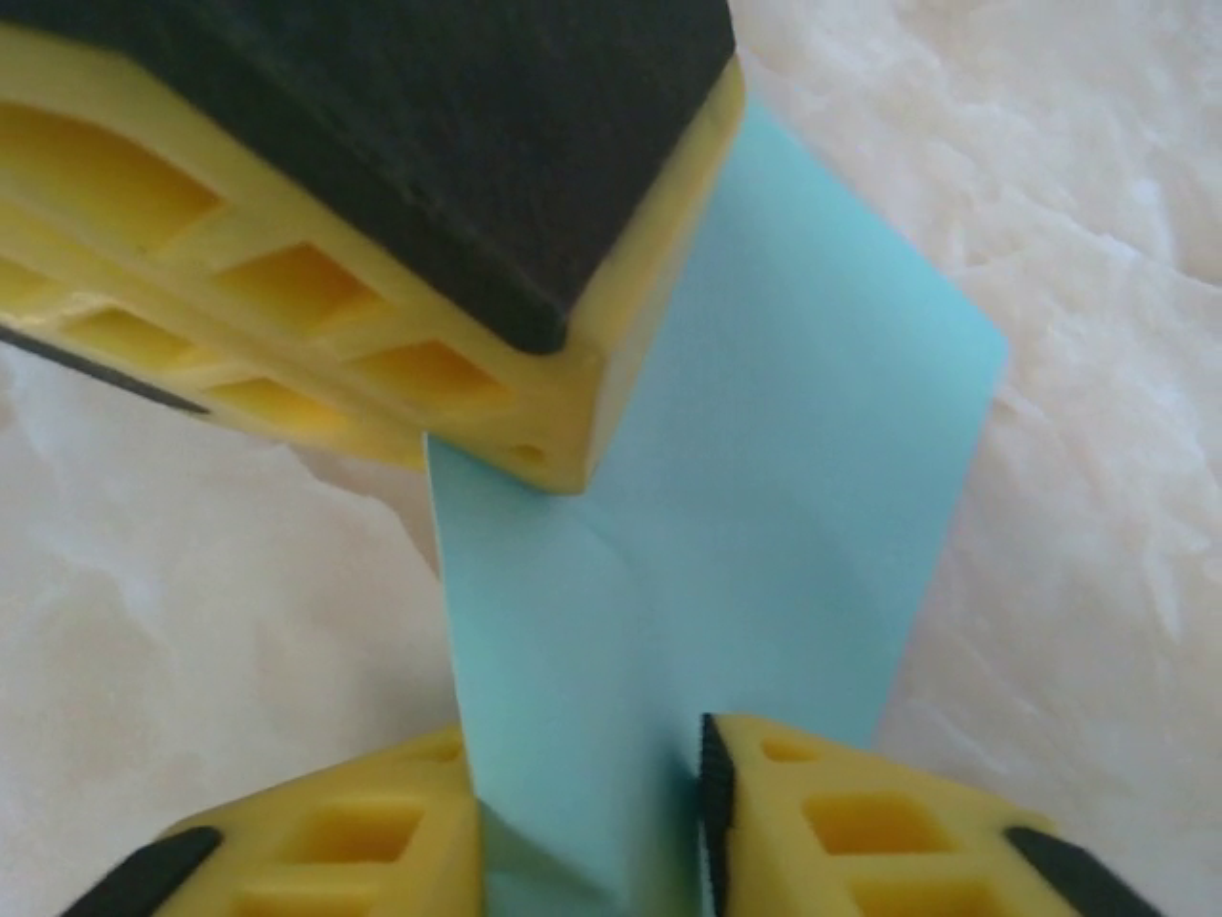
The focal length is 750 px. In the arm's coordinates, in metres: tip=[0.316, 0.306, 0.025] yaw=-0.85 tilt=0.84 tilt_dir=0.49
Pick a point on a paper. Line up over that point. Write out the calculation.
Paper: at (739, 564)
Going straight down, the gripper lands at: (616, 750)
Gap right in the image ≈ 0.022 m
Gap up in the image ≈ 0.027 m
Image right, in the arm's axes = (cos(yaw), sin(yaw)) = (cos(-0.85), sin(-0.85)) = (0.660, -0.751)
Image up, in the arm's axes = (-sin(yaw), cos(yaw)) = (0.751, 0.660)
Move = gap right · image right + gap up · image up = 0.022 · (0.660, -0.751) + 0.027 · (0.751, 0.660) = (0.035, 0.001) m
New position = tip + move = (0.316, 0.306) + (0.035, 0.001) = (0.351, 0.307) m
Distance to move = √(0.035² + 0.001²) = 0.035 m
Lined up before the move (within 0.02 m)? 0.035 ≥ 0.02, so no
